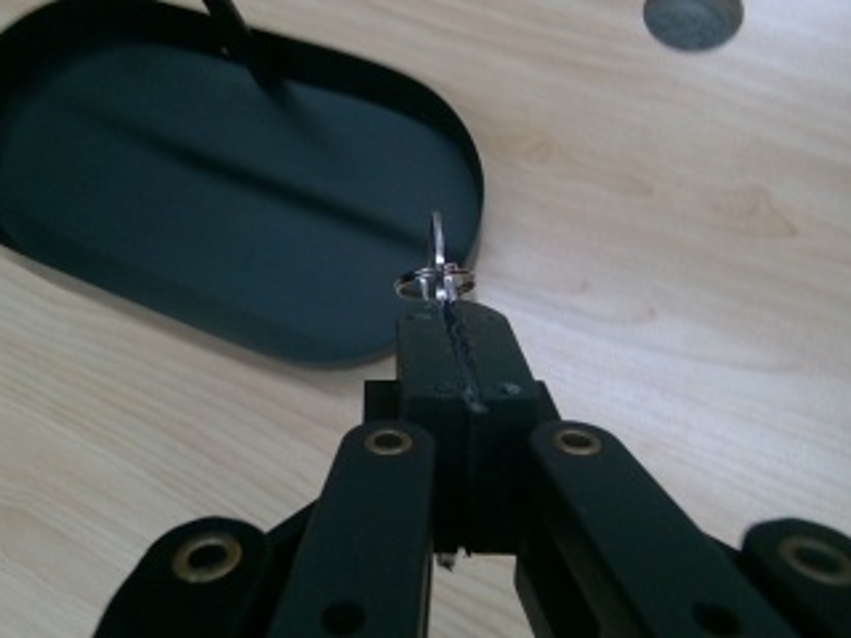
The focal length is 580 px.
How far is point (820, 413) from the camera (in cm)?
25.0
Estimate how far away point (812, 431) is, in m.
0.248
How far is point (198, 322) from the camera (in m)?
0.296
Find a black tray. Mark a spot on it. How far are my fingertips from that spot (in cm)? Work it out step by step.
Where the fingertips would meet: at (446, 352), depth ~ 11.2 cm
Black tray: at (195, 158), depth ~ 31.8 cm
Ahead = object depth - fingertip depth = 31.8 - 11.2 = 20.6 cm
Right of the fingertips ~ -12.2 cm
Down from the fingertips ~ -9.5 cm
Distance = sqrt(ahead**2 + right**2 + down**2) = sqrt(20.6**2 + (-12.2)**2 + (-9.5)**2) = 25.8 cm
